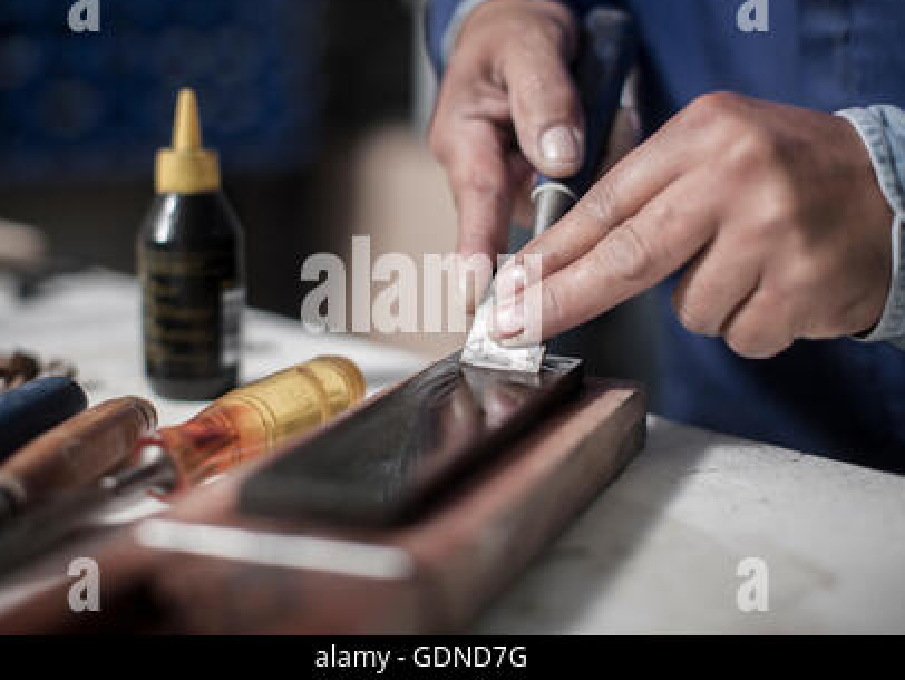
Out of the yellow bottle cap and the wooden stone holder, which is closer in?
The wooden stone holder is the nearer one.
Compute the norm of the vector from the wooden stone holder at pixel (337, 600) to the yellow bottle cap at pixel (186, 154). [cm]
They're about 25.1 centimeters apart.
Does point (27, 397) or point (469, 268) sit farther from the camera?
I'd go with point (469, 268).
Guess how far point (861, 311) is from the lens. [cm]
The depth is 52.9 centimeters.
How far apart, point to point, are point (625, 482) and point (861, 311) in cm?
Straight line: 11.1 centimeters.
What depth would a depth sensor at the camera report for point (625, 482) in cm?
The camera is 51.9 centimeters from point (625, 482).
